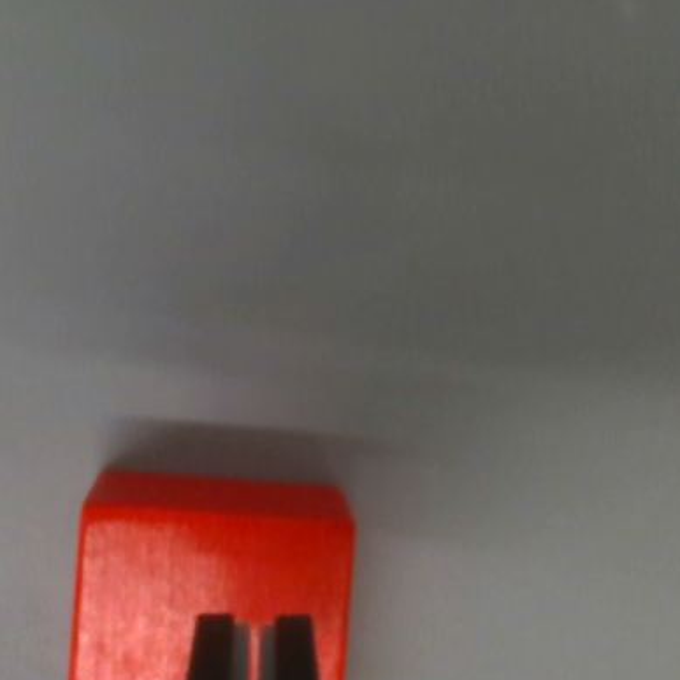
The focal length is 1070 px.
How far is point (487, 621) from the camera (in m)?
0.195
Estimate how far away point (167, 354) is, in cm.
19.0
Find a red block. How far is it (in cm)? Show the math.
Location: (174, 549)
Opposite edges: (76, 583), (349, 601)
Span in the image = sqrt((349 - 76)^2 + (601 - 583)^2) = 274 px
Actual span ≈ 4.4 cm
Distance from the camera = focal length * actual span / span in the image = 1070 * 4.4 / 274 = 17.2 cm
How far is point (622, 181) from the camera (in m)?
0.188
